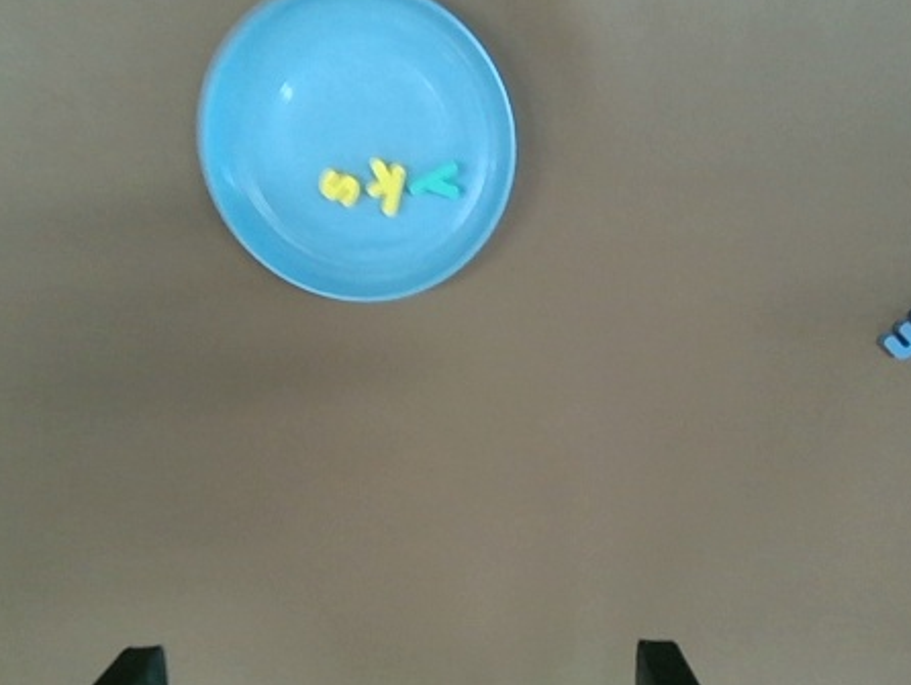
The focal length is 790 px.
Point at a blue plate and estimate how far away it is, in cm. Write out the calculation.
Location: (342, 74)
Opposite edges: (199, 139), (513, 139)
Span in the image = 513 - 199 = 314 px
Real span ~ 19.8 cm
Depth = focal length * real span / span in the image = 790 * 19.8 / 314 = 49.8 cm
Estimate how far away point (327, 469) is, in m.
0.61
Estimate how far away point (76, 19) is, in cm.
49.7
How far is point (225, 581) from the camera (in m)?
0.65
